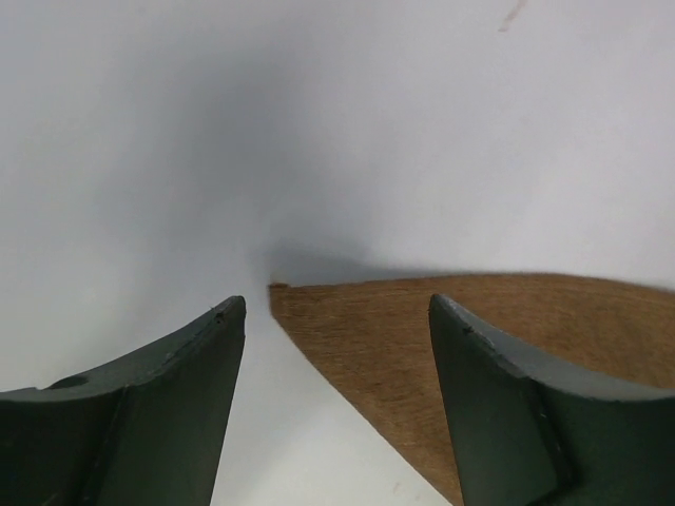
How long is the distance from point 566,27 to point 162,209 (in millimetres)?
206

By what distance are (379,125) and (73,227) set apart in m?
0.135

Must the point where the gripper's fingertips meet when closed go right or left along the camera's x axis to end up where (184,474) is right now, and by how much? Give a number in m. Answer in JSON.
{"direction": "left", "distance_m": 0.034}

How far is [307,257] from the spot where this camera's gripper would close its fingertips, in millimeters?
41

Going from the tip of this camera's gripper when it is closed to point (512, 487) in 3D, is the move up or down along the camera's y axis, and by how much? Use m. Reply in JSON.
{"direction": "down", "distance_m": 0.029}

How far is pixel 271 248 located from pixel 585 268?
0.552 feet

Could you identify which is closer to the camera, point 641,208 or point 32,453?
point 32,453

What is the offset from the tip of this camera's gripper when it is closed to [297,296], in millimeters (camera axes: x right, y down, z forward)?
(-17, 2, 37)

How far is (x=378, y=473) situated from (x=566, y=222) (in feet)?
0.534

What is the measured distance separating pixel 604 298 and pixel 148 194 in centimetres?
23.6

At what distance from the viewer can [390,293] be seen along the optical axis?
0.195m

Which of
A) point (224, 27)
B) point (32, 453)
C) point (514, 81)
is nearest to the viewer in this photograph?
point (32, 453)

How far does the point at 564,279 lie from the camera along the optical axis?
8.48 inches

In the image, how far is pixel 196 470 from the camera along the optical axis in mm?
100

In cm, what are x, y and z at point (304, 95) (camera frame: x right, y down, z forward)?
(-1.5, -6.7, 17.6)

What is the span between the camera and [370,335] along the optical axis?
0.639 ft

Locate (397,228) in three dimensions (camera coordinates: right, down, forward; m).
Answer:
(0.027, -0.011, 0.192)

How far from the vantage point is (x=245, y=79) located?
0.170 metres

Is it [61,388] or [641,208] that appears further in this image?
[641,208]

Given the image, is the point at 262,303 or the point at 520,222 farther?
the point at 520,222

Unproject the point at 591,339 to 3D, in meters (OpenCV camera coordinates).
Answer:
(0.138, 0.048, 0.222)

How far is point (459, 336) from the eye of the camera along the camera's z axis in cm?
11.3

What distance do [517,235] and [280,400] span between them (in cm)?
14.2

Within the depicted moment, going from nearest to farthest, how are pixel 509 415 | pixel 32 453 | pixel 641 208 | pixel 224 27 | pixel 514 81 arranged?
pixel 32 453 → pixel 509 415 → pixel 224 27 → pixel 514 81 → pixel 641 208

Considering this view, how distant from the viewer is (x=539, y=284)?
0.695 ft

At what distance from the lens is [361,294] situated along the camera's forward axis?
0.632ft

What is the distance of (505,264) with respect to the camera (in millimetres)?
207
